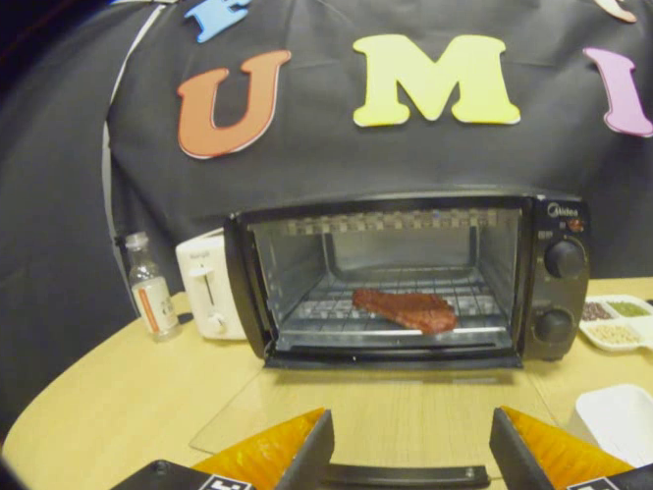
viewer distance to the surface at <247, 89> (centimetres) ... 69
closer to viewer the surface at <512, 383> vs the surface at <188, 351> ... surface at <512, 383>
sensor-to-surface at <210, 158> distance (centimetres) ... 74
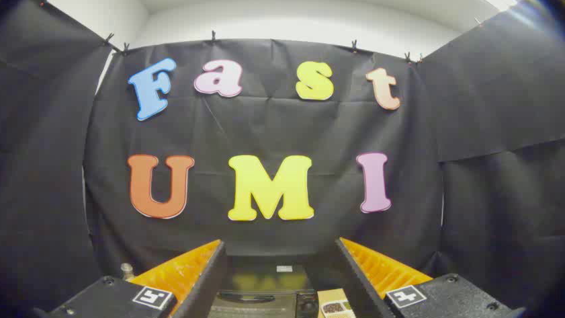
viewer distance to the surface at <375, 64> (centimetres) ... 116
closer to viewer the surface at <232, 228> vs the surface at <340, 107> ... surface at <232, 228>
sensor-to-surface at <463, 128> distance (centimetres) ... 84
